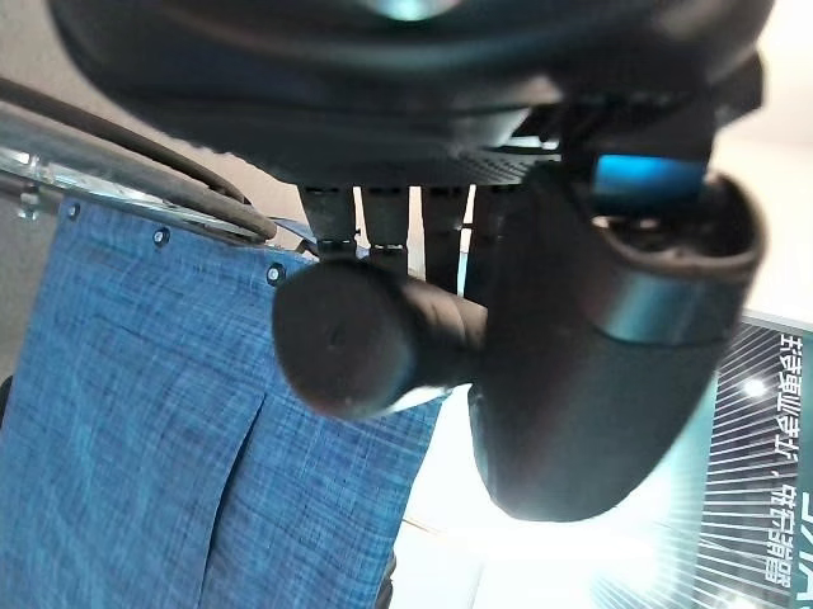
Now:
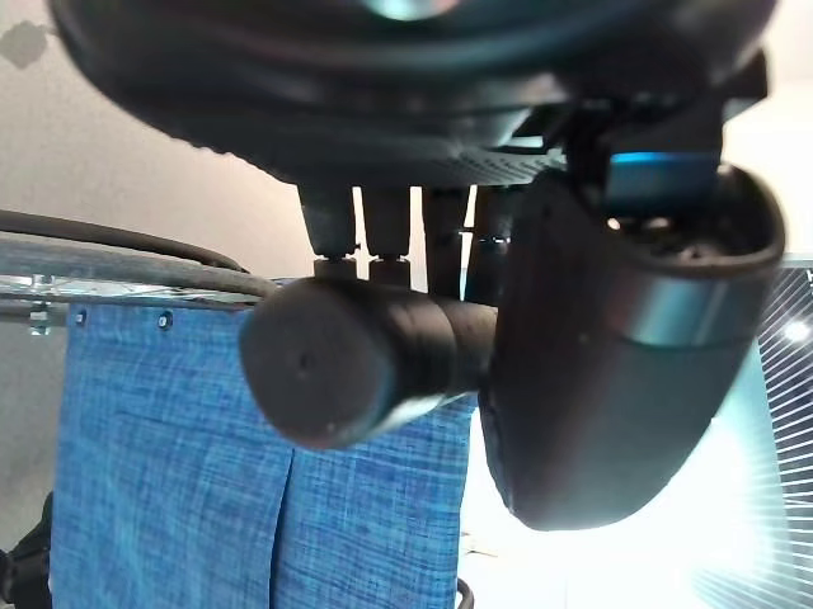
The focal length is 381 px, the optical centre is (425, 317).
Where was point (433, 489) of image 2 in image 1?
[392, 460]
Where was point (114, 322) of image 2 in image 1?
[108, 225]
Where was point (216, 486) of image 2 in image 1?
[183, 410]
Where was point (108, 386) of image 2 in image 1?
[90, 287]
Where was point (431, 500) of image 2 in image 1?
[387, 470]
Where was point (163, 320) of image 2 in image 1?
[159, 235]
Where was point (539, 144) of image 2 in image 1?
on the gripper
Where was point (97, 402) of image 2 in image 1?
[75, 301]
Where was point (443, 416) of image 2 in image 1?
hidden
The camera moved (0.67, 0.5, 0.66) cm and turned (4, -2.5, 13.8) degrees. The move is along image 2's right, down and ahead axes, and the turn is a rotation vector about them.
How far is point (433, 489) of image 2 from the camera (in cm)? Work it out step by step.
Match in image 1: (392, 460)
Lens distortion: small
With the camera's turn undone = (392, 460) rotated by (-4, 2.5, -13.8) degrees = (447, 493)
Parallax in x = 447 - 433 = 14 px
Pixels from centre = 447 - 425 = 22 px
Depth = (focal length * move right - pixels from centre * move ahead) / parallax = (381 * 0.67 - 22 * 0.66) / 14 = (255.27 - 14.52) / 14 = 240.75 / 14 = 17.2 cm
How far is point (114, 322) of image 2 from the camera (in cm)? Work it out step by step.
Match in image 1: (108, 225)
Lens distortion: small
With the camera's turn undone = (108, 225) rotated by (-4, 2.5, -13.8) degrees = (128, 328)
Parallax in x = 128 - 114 = 14 px
Pixels from centre = 128 - 425 = -297 px
Depth = (focal length * move right - pixels from centre * move ahead) / parallax = (381 * 0.67 - (-297) * 0.66) / 14 = (255.27 - (-196.02)) / 14 = 451.29 / 14 = 32.2 cm
